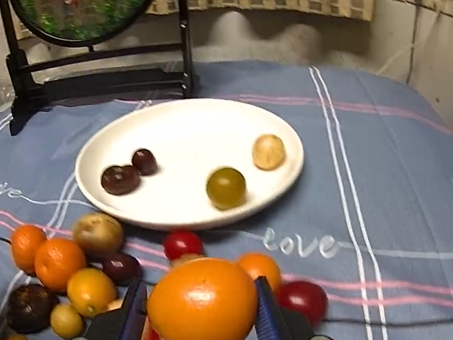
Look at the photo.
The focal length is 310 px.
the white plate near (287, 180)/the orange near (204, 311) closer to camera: orange
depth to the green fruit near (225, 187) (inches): 11
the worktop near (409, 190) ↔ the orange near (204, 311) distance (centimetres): 31
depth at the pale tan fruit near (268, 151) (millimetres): 325
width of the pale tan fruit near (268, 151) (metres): 0.04
